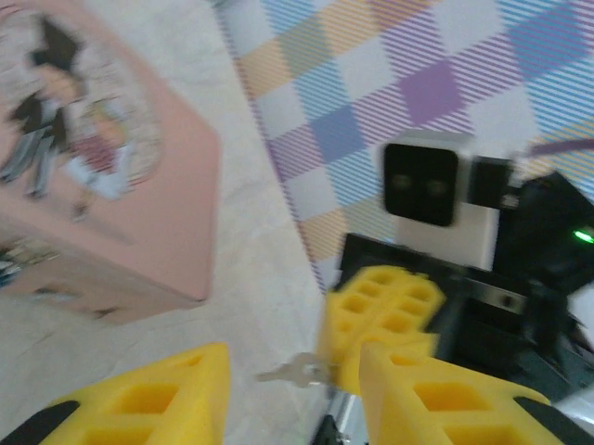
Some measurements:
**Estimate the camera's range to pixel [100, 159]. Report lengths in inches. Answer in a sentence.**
Looking through the camera, pixel [100, 159] is about 8.7 in away.

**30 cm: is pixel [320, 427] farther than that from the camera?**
Yes.

